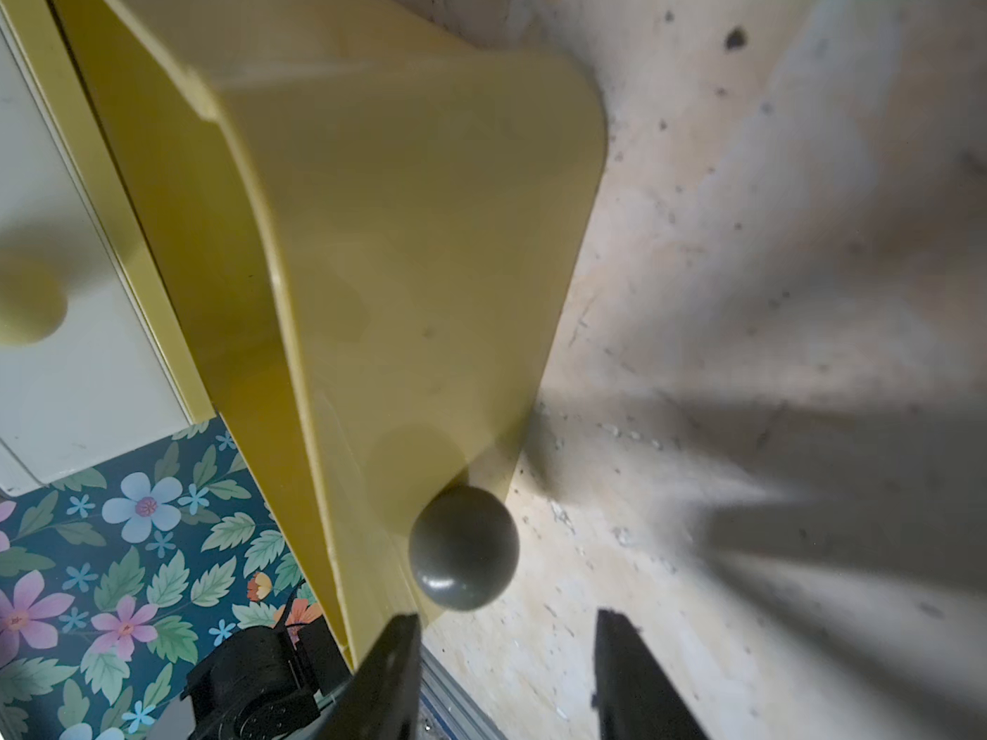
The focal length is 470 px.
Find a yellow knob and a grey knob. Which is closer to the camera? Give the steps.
Yellow knob: pixel (5, 301), depth ≈ 14.7 cm
Grey knob: pixel (465, 538), depth ≈ 11.0 cm
Compare the depths: 11.0 < 14.7
Closer to the camera: grey knob
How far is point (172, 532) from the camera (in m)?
0.68
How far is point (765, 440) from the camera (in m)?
0.08
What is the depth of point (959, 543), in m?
0.06
